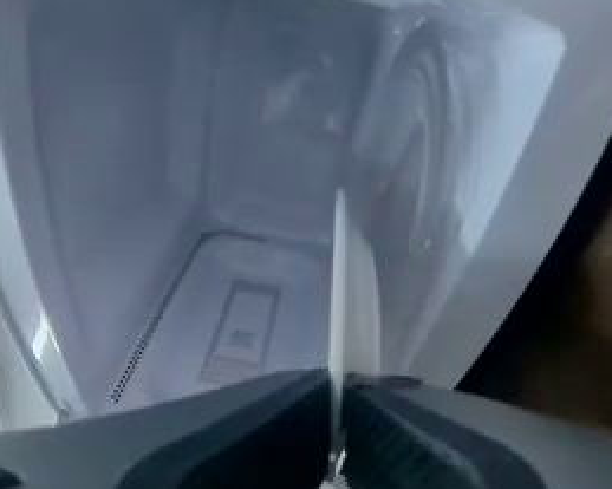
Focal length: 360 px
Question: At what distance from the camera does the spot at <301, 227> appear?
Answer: 41.1 cm.

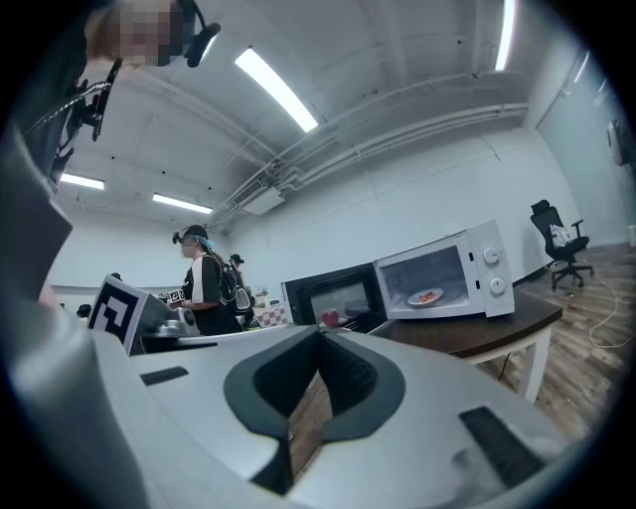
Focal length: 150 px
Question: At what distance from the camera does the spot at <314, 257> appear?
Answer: 282.7 cm.

